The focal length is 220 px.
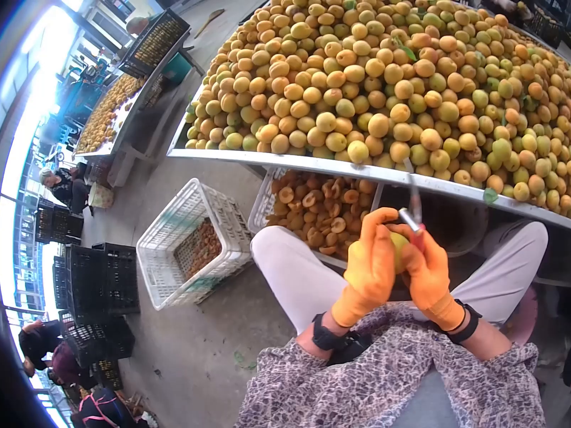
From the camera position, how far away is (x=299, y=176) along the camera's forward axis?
0.722 metres

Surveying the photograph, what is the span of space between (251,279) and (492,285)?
834mm

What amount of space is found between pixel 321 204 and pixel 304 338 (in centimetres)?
42.5

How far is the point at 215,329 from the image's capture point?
36.45 inches

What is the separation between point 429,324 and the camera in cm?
23.3

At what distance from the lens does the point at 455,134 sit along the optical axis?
13.13 inches

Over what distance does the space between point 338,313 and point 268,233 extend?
28.9 centimetres

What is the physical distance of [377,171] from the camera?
0.392 metres

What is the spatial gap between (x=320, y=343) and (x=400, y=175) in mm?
330

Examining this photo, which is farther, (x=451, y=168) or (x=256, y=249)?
(x=256, y=249)

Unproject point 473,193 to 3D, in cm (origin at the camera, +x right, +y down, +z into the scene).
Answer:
(36.2, -4.2, 30.8)

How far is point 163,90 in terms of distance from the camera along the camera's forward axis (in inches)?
59.84

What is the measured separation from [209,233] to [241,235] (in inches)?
9.50

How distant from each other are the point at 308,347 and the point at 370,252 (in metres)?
0.186

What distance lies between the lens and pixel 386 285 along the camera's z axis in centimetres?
22.4

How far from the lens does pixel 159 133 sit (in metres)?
1.234

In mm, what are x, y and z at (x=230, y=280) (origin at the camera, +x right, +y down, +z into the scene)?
(-255, 294, 934)

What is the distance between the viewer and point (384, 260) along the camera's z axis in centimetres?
21.9

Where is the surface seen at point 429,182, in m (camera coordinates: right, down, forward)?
(0.272, -0.062, 0.348)

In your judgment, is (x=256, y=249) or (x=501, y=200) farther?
(x=256, y=249)
